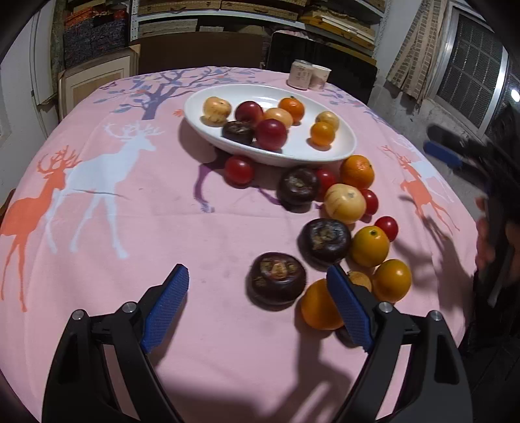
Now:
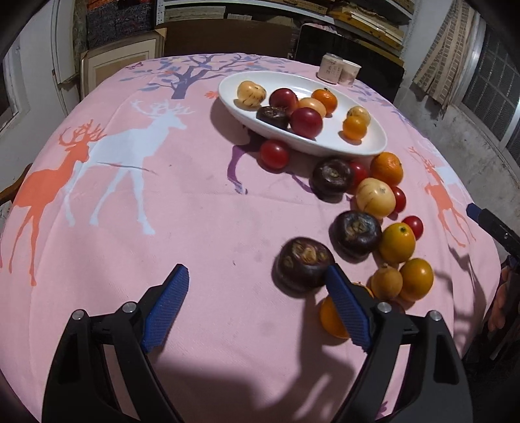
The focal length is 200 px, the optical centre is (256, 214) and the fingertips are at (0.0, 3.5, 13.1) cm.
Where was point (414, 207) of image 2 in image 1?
[388, 207]
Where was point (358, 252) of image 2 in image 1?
[328, 259]
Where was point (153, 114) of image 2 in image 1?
[125, 137]
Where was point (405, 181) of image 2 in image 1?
[378, 181]
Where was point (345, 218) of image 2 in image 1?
[312, 227]
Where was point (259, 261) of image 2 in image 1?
[228, 277]
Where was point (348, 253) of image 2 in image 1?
[318, 262]
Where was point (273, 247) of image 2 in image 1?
[241, 263]
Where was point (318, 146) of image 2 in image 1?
[282, 158]
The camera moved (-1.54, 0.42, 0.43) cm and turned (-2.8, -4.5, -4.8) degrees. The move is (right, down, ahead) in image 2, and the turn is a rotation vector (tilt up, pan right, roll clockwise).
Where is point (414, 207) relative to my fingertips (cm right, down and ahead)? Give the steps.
Same point in image 1: (388, 207)
Lens distortion: too large to triangulate
Depth ≈ 20.5 cm
Right of the camera ≈ 21.0 cm
Down from the camera ≈ -0.9 cm
Offset = (right, down, depth) − fingertips = (21.0, -0.9, 20.5) − (0.0, 3.5, 13.1) = (21.0, -4.4, 7.4) cm
Would closing now pinch that exact spot? no
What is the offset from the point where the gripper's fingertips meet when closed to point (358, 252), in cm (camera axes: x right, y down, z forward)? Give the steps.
Same point in image 1: (328, 259)
Lens distortion: too large to triangulate
Depth ≈ 14.2 cm
Right of the camera ≈ 8.1 cm
Down from the camera ≈ 3.0 cm
Offset = (right, down, depth) − fingertips = (8.1, 3.0, 14.2) − (0.0, 3.5, 13.1) = (8.1, -0.5, 1.1) cm
Would closing now pinch that exact spot? no
